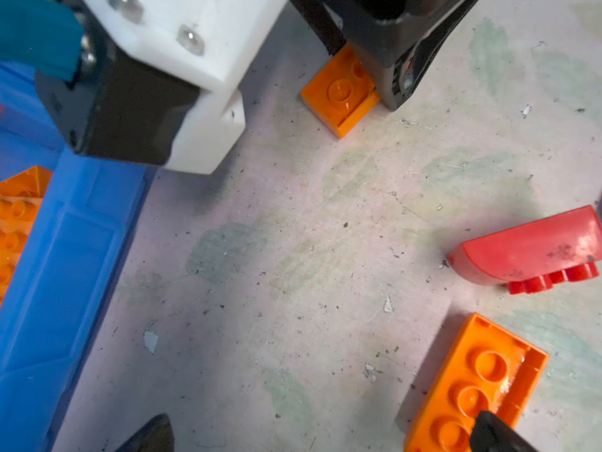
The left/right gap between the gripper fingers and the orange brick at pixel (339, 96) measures 0.8 cm right.
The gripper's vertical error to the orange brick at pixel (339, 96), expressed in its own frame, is 8.0 cm up.
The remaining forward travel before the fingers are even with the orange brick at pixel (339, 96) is 10.3 cm.
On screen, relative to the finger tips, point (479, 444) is lower.
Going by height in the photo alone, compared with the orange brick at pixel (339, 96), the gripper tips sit lower.
